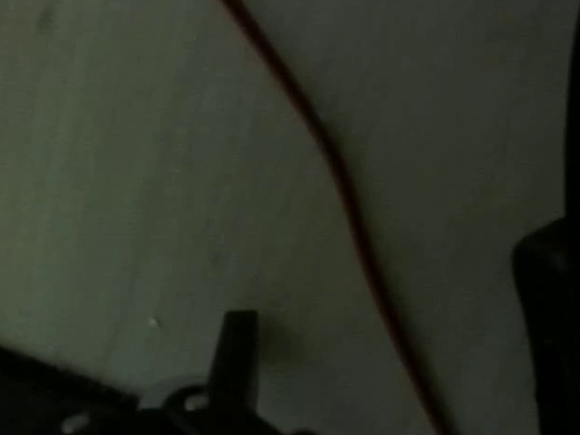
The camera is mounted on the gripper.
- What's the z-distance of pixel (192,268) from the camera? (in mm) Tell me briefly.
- The range from the camera to pixel (192,268) is 153 millimetres.
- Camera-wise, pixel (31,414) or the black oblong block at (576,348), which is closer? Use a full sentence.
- Looking at pixel (31,414) and the black oblong block at (576,348), what sits nearer the lens is the black oblong block at (576,348).
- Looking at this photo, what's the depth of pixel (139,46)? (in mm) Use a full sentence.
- The distance from the camera to pixel (139,46) comes out to 141 millimetres.
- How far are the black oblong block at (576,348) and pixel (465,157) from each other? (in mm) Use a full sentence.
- The distance separating the black oblong block at (576,348) and pixel (465,157) is roughly 46 millimetres.
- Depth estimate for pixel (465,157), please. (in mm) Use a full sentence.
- Relative to the camera, pixel (465,157) sits at a depth of 144 millimetres.
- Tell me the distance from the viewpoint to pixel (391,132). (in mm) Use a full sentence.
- As far as I can tell, pixel (391,132) is 143 millimetres from the camera.
